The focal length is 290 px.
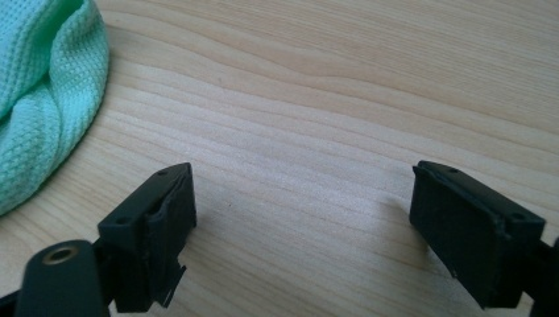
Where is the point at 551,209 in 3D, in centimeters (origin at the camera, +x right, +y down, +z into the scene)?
(9.7, 1.8, 10.1)

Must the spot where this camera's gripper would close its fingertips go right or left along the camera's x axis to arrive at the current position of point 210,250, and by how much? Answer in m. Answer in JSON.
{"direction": "left", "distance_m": 0.032}

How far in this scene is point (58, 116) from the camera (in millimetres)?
116

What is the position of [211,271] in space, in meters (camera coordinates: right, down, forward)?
(-0.022, 0.037, 0.093)

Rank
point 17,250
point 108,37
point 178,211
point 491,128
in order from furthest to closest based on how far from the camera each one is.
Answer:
point 108,37 > point 491,128 > point 17,250 > point 178,211

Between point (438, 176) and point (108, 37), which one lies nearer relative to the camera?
point (438, 176)

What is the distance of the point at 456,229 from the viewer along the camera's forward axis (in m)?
0.068

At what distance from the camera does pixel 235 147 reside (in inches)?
4.56

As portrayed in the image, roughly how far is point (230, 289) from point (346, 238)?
4.1cm

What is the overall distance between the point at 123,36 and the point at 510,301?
0.186m

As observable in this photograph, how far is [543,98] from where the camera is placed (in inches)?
4.96

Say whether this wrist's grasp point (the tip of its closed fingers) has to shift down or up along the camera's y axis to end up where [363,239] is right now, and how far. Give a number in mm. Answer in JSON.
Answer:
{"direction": "down", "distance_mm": 21}

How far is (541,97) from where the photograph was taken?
0.127 meters

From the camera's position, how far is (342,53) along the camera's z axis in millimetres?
142

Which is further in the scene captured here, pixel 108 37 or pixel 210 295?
pixel 108 37

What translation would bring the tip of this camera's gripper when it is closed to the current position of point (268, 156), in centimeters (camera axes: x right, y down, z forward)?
(-1.3, -0.7, 0.1)

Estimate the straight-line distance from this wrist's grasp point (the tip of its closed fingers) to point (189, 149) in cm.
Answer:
4.6

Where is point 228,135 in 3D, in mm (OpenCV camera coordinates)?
(-21, -9, 119)

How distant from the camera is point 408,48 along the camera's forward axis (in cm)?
14.4

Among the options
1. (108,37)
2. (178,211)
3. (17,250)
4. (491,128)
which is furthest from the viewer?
(108,37)

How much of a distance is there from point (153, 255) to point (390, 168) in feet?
0.285

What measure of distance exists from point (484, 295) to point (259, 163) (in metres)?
0.078

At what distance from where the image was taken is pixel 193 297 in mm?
89

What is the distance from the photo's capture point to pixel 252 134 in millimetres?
119

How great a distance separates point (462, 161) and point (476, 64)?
0.059m

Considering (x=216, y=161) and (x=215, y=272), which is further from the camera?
(x=216, y=161)

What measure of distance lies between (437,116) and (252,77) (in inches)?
3.30
